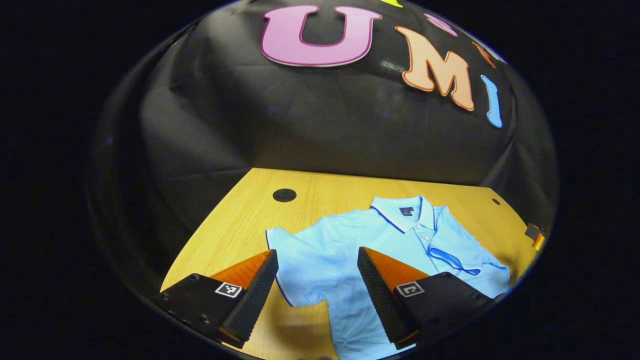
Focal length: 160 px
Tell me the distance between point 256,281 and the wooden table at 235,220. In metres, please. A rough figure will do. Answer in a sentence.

From point 256,281 to the wooden table at 235,220 it is 0.20m.

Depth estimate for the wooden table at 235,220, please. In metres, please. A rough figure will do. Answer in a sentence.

Measured from the camera, the wooden table at 235,220 is 0.25m away.

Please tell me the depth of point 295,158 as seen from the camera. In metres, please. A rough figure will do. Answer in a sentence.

From the lens, point 295,158 is about 0.43m away.

